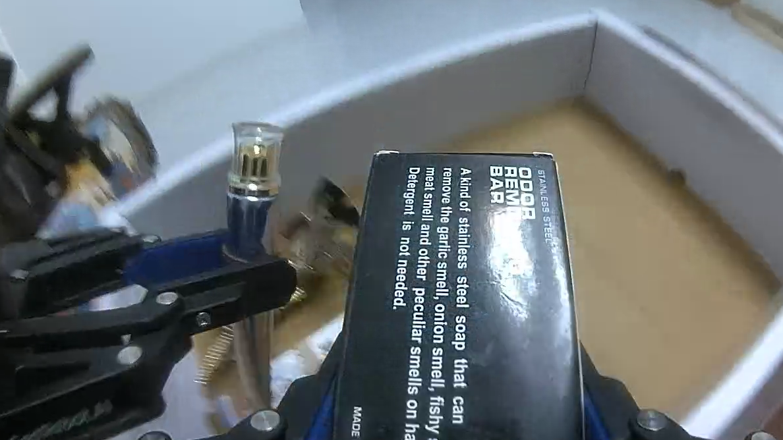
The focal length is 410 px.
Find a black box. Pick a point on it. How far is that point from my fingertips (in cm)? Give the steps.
Where the fingertips would meet: at (456, 350), depth ≈ 12.9 cm
Black box: at (460, 386), depth ≈ 9.2 cm
Ahead = object depth − fingertip depth = 9.2 − 12.9 = -3.7 cm
Right of the fingertips ≈ 0.1 cm
Down from the fingertips ≈ -0.1 cm
Total distance = √(ahead² + right² + down²) = √((-3.7)² + 0.1² + (-0.1)²) = 3.7 cm
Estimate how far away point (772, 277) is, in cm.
27.7
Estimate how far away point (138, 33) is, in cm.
113.8
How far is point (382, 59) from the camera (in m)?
1.579
